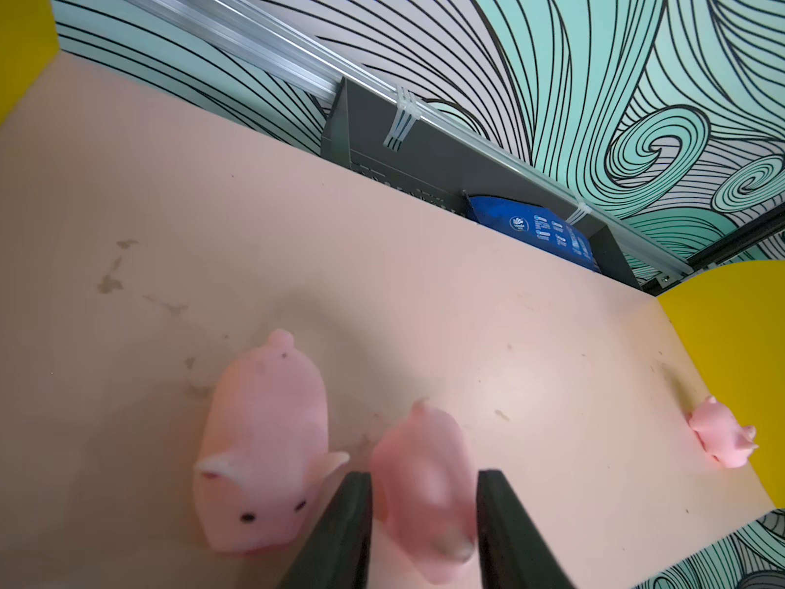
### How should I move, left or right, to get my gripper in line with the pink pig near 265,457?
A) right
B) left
B

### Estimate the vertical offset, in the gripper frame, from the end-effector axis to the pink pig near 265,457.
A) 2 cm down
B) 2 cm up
B

